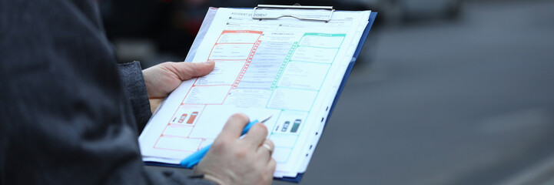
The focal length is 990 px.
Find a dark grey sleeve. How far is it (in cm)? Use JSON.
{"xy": [136, 92], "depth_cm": 126.8}
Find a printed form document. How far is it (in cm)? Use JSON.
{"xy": [258, 82], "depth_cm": 122.9}
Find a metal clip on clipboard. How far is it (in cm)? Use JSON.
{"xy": [293, 15], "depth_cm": 131.5}
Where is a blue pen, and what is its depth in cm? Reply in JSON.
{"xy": [204, 150], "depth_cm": 112.6}
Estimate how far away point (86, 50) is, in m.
0.945
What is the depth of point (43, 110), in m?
0.914
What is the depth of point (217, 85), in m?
1.255
